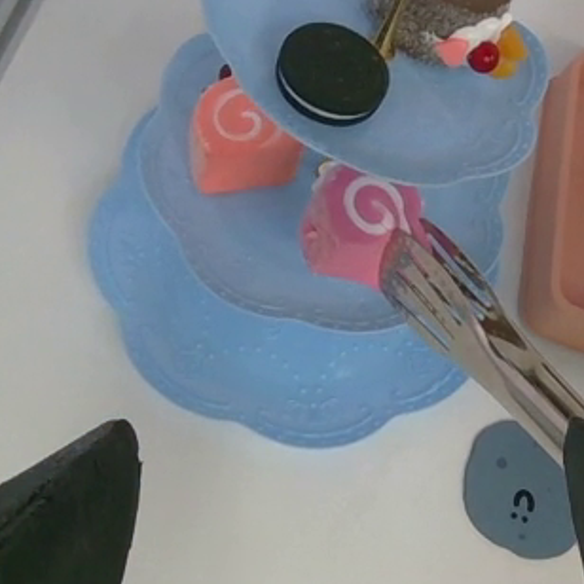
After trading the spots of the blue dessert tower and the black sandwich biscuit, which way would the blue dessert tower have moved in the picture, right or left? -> Right.
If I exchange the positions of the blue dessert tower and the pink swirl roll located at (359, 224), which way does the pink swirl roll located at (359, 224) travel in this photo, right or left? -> Left.
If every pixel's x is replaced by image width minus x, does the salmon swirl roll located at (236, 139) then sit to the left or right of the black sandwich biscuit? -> Right.
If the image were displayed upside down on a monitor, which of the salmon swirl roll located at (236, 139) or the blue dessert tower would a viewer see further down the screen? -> The salmon swirl roll.
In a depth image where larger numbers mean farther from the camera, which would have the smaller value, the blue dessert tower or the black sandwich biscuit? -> The black sandwich biscuit.
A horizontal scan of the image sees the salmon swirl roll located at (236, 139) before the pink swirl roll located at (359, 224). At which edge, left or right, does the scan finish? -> Right.
